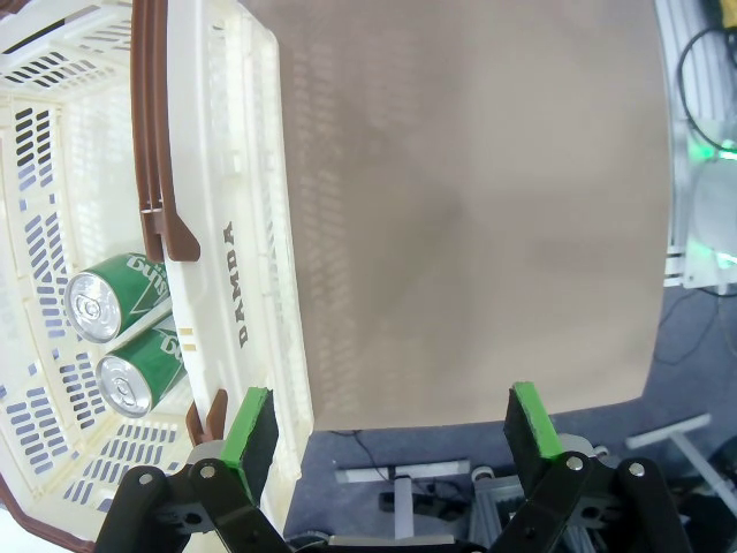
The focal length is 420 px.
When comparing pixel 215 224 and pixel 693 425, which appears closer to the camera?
pixel 215 224

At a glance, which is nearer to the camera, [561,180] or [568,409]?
[561,180]

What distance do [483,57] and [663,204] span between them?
22.1cm

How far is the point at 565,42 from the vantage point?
0.957 feet

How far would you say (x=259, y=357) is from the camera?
266 millimetres

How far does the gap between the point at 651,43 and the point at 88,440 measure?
69.2 centimetres

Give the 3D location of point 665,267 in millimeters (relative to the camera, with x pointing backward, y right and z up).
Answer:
(-344, 298, 16)

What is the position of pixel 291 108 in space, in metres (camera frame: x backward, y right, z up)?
(-0.323, -0.063, 0.145)

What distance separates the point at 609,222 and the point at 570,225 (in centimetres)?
4.2

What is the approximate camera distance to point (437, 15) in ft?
0.963

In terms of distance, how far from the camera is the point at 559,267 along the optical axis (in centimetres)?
35.1

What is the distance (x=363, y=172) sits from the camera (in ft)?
1.102

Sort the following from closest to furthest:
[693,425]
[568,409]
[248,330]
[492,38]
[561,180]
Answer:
[248,330] < [492,38] < [561,180] < [568,409] < [693,425]

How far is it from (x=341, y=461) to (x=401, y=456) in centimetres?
22.6

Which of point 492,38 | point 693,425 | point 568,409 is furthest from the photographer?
point 693,425

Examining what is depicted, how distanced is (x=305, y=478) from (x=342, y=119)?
1.503 m

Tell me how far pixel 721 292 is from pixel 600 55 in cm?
152.6

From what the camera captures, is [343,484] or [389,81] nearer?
[389,81]

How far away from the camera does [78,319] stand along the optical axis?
243 mm

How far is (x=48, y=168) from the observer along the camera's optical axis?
31.8 cm

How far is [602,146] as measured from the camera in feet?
1.040

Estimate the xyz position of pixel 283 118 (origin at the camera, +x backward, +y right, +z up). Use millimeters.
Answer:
(-325, -70, 138)

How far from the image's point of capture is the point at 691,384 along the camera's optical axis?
4.361 ft
